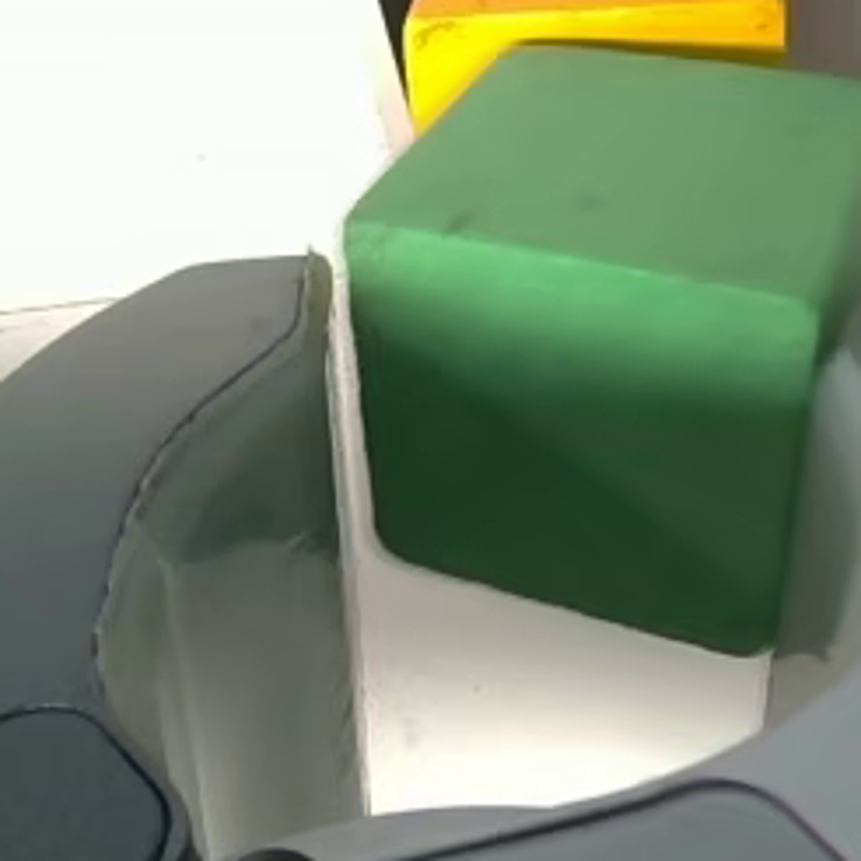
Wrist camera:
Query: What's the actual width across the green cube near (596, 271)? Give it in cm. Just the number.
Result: 3.7
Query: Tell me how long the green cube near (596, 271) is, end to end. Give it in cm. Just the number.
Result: 5.3
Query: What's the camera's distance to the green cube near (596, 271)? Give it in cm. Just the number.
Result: 10.3
